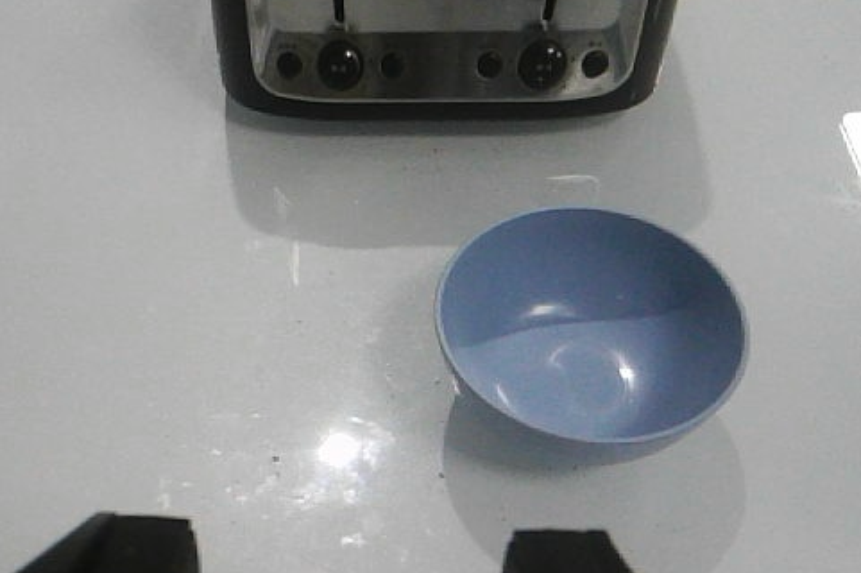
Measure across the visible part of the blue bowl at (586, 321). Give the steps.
Actual size ≈ 13.4 cm
Edge pixels: (462, 250), (722, 404)
Size in pixels = √((722 - 462)² + (404 - 250)²) = 302 px
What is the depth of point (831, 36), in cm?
58.4
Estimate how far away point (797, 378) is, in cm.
42.9
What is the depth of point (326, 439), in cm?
41.8
